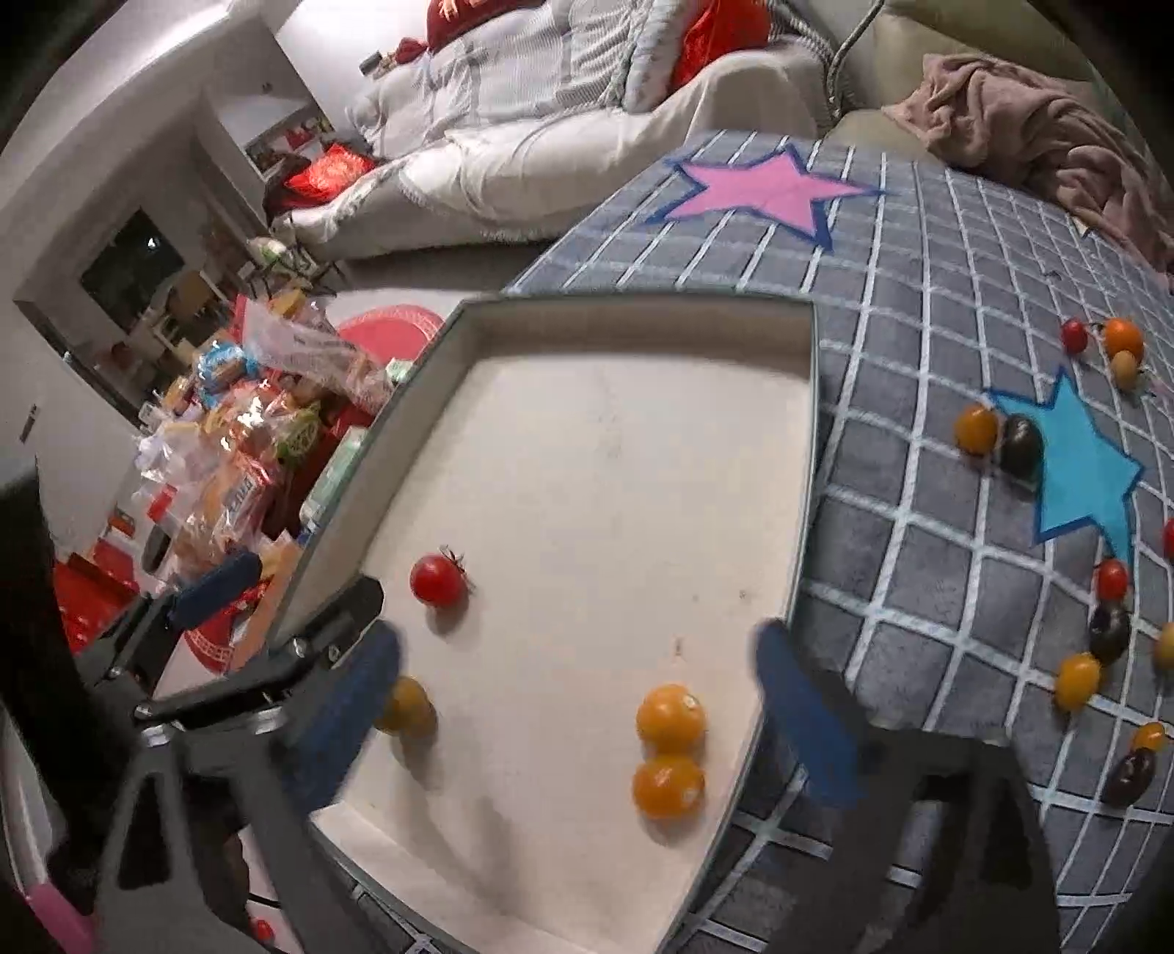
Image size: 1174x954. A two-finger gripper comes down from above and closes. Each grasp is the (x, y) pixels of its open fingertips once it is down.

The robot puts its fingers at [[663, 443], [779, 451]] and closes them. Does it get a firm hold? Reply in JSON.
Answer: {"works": false, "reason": "misses"}

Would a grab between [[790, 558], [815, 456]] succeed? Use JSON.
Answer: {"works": false, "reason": "too_narrow"}

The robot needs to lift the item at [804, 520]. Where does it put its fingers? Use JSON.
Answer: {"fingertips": [[776, 473], [837, 483]]}

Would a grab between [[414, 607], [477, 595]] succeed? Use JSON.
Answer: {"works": true}

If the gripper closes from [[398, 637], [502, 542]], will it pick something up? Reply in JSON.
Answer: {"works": true}

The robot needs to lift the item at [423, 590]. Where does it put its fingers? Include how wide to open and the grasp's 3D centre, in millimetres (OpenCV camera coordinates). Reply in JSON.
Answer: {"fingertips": [[419, 627], [470, 545]], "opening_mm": 44, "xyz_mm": [-58, 37, 191]}

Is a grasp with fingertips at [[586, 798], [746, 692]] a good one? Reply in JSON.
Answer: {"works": true}

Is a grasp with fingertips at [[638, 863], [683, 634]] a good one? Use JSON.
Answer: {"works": true}

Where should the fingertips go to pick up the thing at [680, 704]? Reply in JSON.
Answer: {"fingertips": [[598, 815], [741, 682]]}

